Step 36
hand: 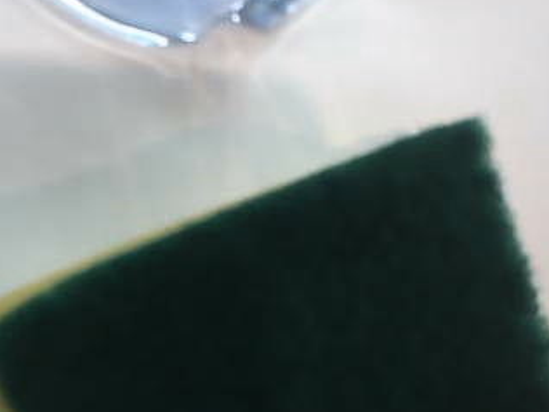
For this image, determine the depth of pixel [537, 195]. 14.2 cm
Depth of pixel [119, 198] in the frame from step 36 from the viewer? 11.3 cm
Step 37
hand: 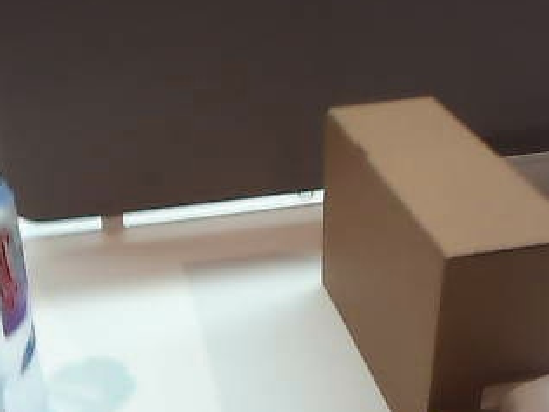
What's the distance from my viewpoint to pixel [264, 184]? 82.8 cm
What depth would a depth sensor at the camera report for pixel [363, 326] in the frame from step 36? 11.6 cm
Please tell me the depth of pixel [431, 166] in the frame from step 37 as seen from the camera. 55.7 cm
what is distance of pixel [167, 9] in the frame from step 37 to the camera 71.1 cm
